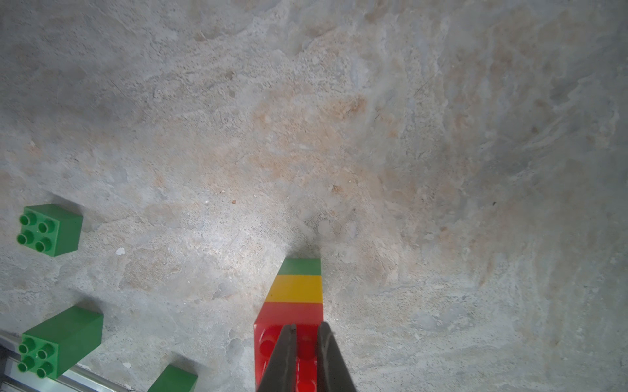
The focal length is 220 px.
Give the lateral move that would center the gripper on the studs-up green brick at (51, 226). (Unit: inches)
left: 8.4 inches

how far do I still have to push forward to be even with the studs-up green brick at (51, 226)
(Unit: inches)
roughly 3.7 inches

